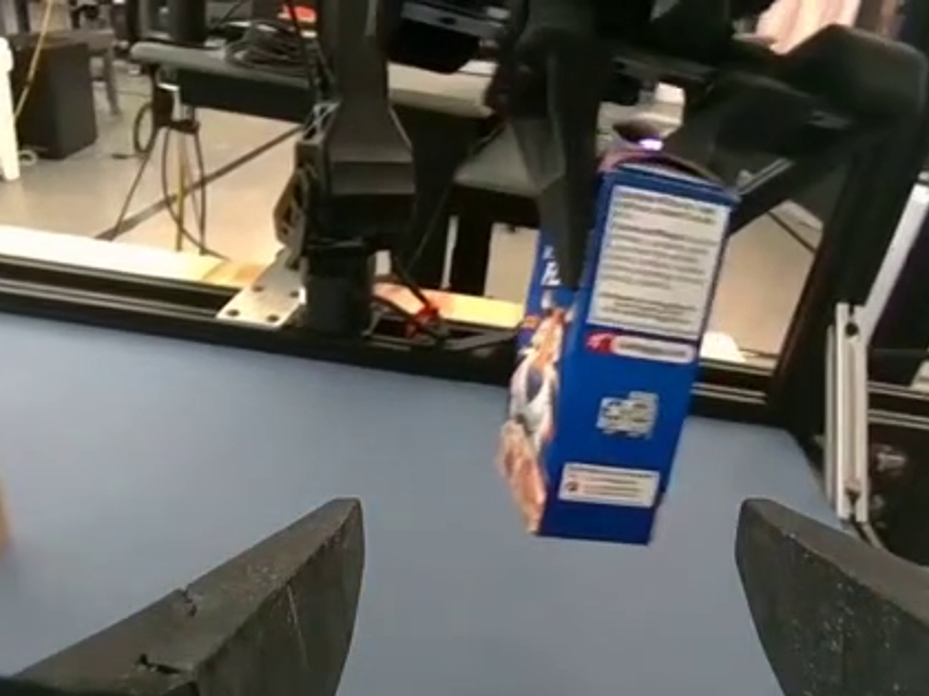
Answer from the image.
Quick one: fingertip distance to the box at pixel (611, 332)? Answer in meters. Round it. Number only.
0.12

